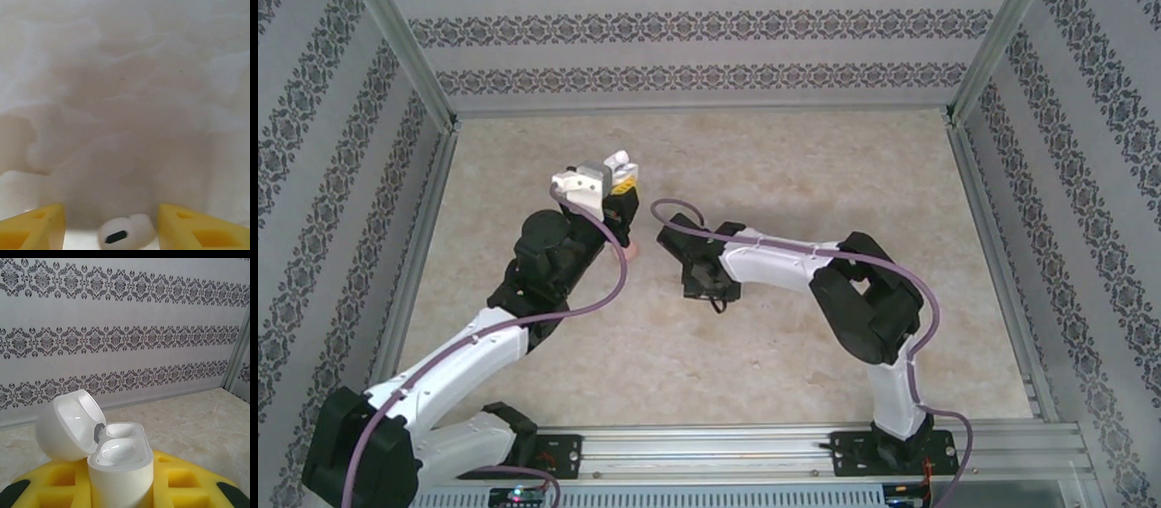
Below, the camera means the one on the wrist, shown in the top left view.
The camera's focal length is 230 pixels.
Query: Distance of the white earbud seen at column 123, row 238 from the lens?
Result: 3.4 inches
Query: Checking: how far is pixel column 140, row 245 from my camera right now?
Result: 3.6 inches
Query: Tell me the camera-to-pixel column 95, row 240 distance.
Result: 3.9 inches
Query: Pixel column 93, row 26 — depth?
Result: 3.3 inches
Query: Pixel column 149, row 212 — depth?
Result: 3.8 inches
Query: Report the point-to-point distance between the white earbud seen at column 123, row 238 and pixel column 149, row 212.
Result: 0.6 inches
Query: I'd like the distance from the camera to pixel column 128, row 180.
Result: 3.7 inches
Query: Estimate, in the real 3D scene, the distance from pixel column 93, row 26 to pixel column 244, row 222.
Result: 3.8 inches
